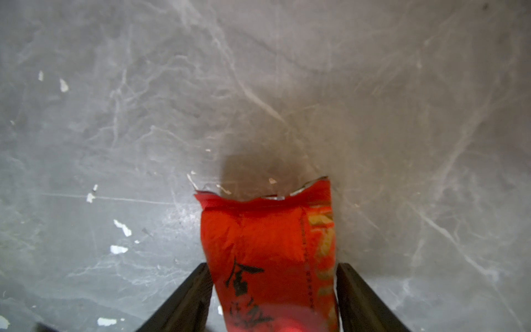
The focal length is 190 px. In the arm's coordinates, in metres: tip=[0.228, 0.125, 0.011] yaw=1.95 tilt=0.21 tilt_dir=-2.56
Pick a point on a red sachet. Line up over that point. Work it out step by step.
Red sachet: at (268, 240)
Where the gripper would land: (272, 273)
Gap right in the image ≈ -0.002 m
Gap up in the image ≈ 0.029 m
Image right, in the arm's axes = (cos(yaw), sin(yaw)) = (cos(1.95), sin(1.95)) = (-0.370, 0.929)
Image up, in the arm's axes = (-sin(yaw), cos(yaw)) = (-0.929, -0.370)
Move = gap right × image right + gap up × image up = -0.002 × (-0.370, 0.929) + 0.029 × (-0.929, -0.370) = (-0.026, -0.013) m
Goal = tip + move = (0.228, 0.125) + (-0.026, -0.013) = (0.202, 0.112) m
Length of the move = √((-0.026)² + (-0.013)²) = 0.029 m
Lined up to begin with (within 0.02 m)? 0.029 ≥ 0.02, so no
